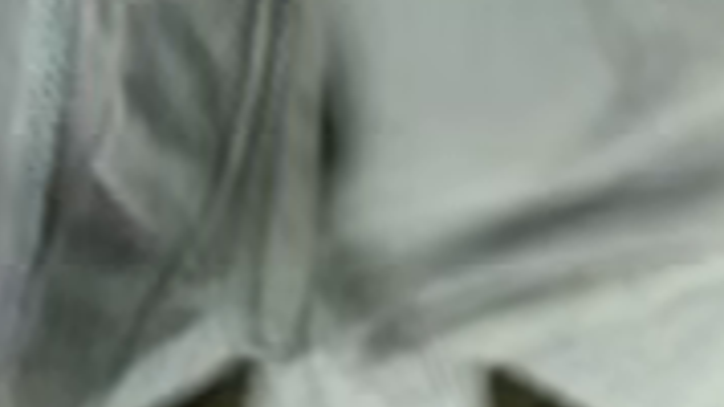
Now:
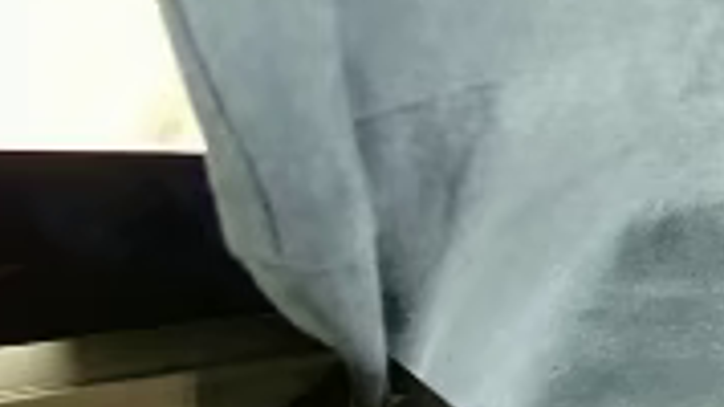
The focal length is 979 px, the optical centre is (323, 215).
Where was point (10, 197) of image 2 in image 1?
out of view
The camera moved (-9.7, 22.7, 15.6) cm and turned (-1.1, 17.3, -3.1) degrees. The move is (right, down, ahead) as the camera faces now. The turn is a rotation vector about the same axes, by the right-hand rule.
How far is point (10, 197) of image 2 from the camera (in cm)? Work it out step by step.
In image 1: out of view, so can't triangulate
Depth by eye ~ 13.8 cm
